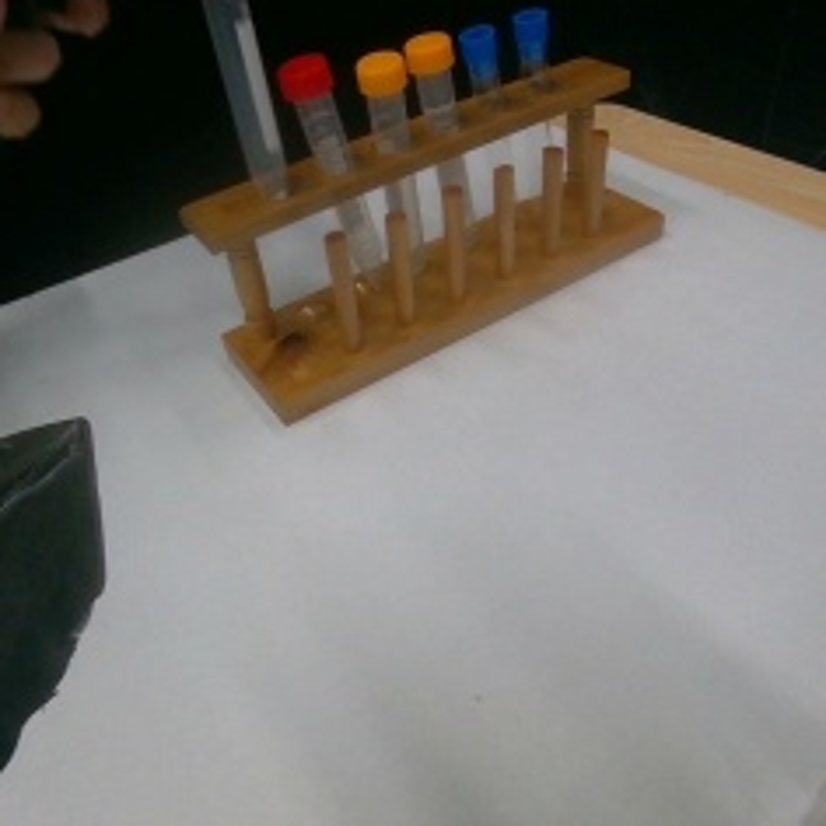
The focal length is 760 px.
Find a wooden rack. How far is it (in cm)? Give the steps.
Pixel: (316, 344)
Opposite edges: (246, 310), (602, 174)
Span in the image = sqrt((602 - 246)**2 + (310 - 174)**2) = 381 px
Physical span ~ 19.5 cm
Depth = focal length * physical span / span in the image = 760 * 19.5 / 381 = 38.9 cm
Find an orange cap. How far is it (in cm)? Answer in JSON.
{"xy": [379, 64], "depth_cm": 32.3}
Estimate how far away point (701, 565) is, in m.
0.265
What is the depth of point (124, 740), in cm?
24.2
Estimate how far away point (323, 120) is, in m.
0.326
